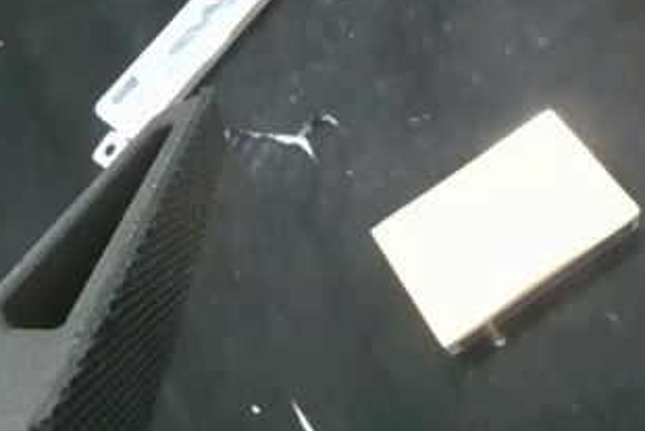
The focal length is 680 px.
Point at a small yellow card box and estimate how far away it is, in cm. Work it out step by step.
Pixel: (531, 209)
Opposite edges: (415, 298), (604, 169)
Span in pixels = √((604 - 415)² + (298 - 169)²) = 229 px
Actual span ≈ 9.5 cm
Depth = focal length · actual span / span in pixels = 680 · 9.5 / 229 = 28.2 cm
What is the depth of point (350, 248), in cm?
31.5
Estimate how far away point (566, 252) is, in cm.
27.2
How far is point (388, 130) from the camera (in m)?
0.340
